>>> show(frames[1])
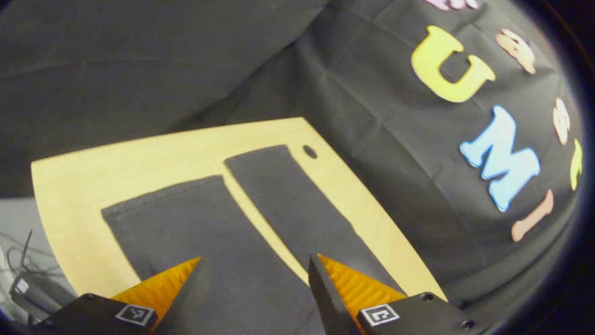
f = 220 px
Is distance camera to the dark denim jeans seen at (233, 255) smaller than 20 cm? No
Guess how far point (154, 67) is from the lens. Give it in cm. 66.8 cm
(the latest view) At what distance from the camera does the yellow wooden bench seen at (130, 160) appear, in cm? 32.8 cm
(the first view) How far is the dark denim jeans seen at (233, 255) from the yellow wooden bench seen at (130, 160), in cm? 28.5 cm
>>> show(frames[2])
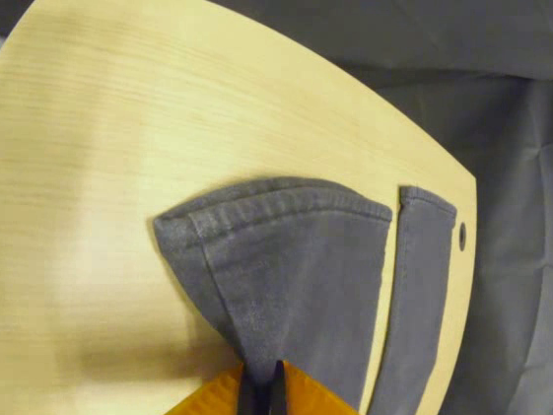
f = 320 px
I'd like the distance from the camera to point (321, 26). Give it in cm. 82.7 cm
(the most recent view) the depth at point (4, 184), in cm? 10.3 cm
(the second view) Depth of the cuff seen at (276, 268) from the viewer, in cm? 19.2 cm
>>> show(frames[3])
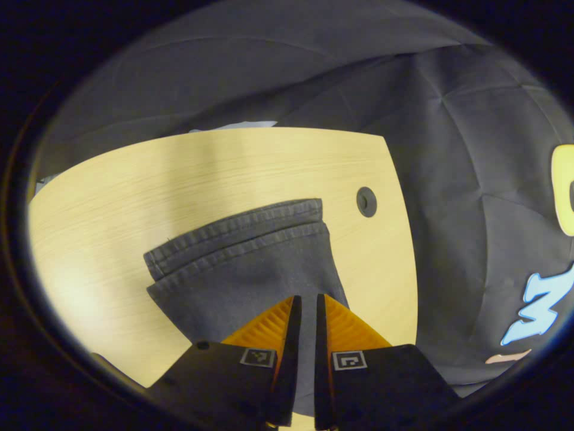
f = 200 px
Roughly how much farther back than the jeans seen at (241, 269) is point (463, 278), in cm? 19.8 cm
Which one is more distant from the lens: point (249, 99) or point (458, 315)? Point (249, 99)
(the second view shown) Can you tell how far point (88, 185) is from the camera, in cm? 13.3 cm
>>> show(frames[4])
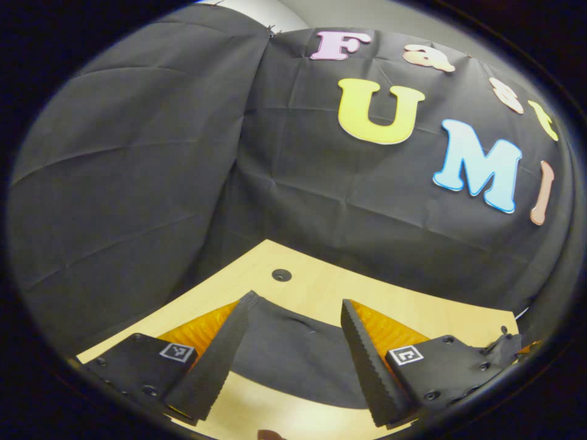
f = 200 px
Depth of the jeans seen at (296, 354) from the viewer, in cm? 32.8 cm
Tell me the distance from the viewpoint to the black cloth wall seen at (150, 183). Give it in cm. 73.7 cm
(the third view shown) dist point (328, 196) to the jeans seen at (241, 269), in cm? 19.2 cm
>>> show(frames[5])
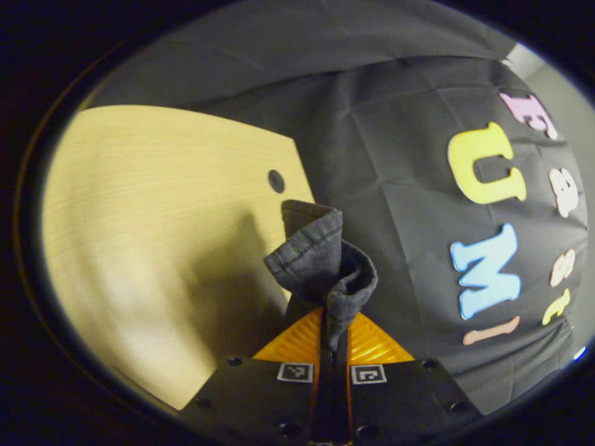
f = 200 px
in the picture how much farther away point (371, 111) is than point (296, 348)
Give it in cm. 62.7 cm
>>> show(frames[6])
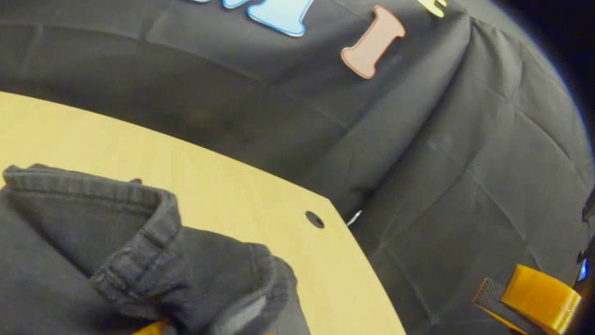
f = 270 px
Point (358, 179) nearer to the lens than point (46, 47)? No
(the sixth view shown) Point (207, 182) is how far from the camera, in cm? 48.7 cm
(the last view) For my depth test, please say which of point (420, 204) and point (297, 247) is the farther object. Point (420, 204)
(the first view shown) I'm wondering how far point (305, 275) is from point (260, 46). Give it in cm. 119.4 cm
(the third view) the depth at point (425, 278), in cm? 54.5 cm
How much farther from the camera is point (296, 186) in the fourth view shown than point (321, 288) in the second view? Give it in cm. 73.3 cm
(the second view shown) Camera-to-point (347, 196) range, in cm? 25.9 cm
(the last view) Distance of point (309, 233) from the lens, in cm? 56.3 cm
